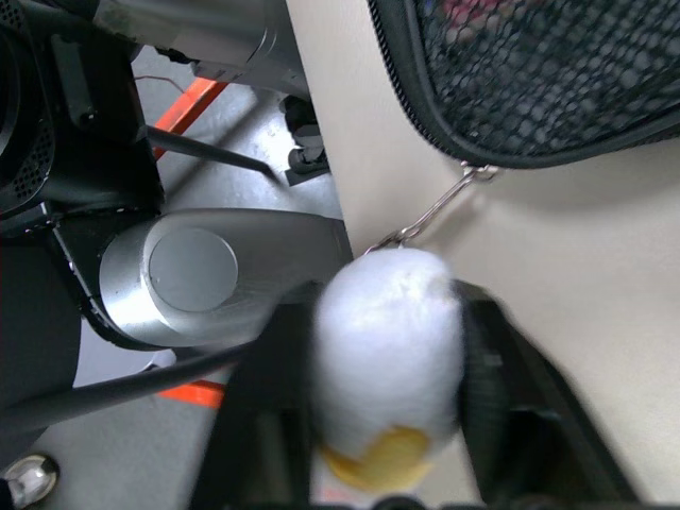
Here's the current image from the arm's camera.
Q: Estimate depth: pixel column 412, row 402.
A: 7.1 cm.
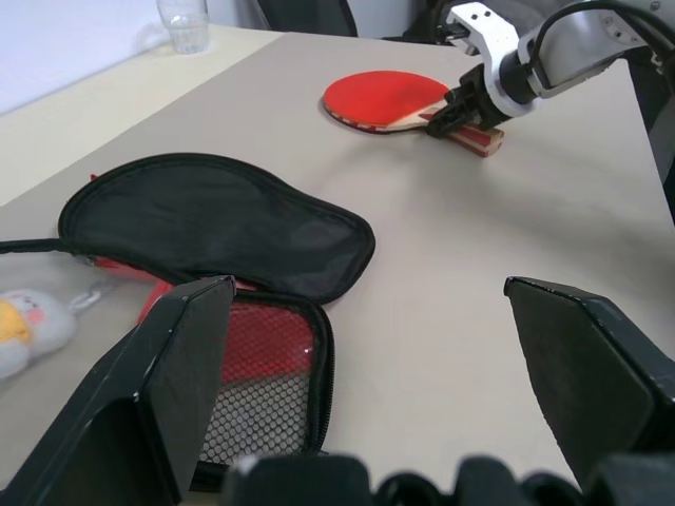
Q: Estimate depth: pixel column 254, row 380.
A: 23.9 cm.
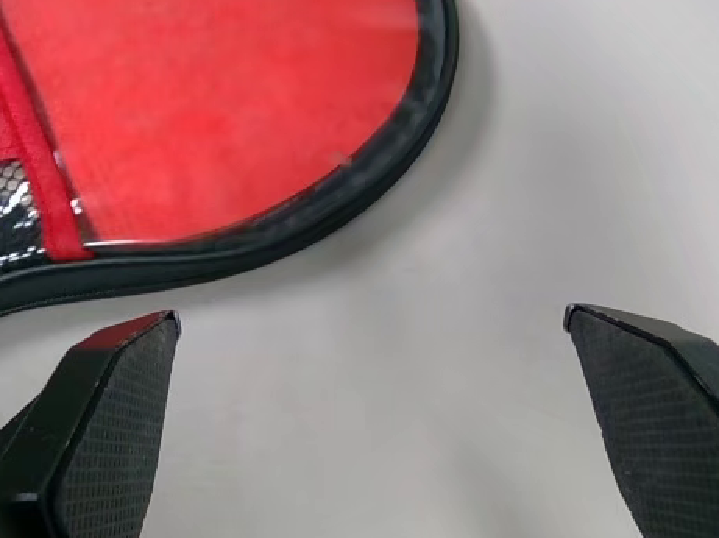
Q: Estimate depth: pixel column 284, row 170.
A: 20.1 cm.
